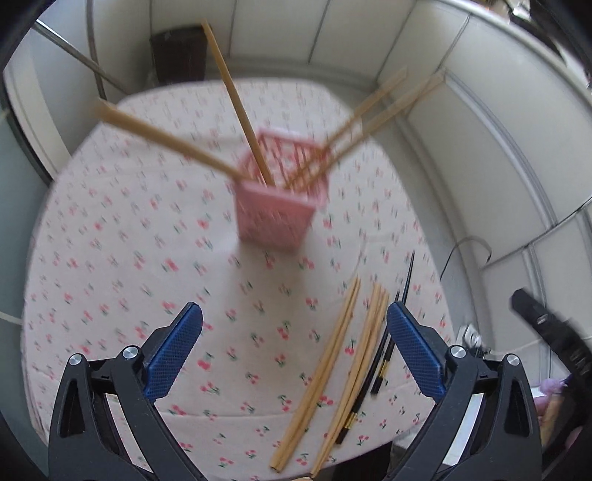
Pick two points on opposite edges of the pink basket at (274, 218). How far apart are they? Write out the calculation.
Real size ≈ 6.9 cm
Opposite edges: (238, 182), (326, 201)
Size in pixels = √((326 − 238)² + (201 − 182)²) = 90 px
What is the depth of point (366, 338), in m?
0.23
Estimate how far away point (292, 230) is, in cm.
21.5
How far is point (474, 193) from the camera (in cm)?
57.7
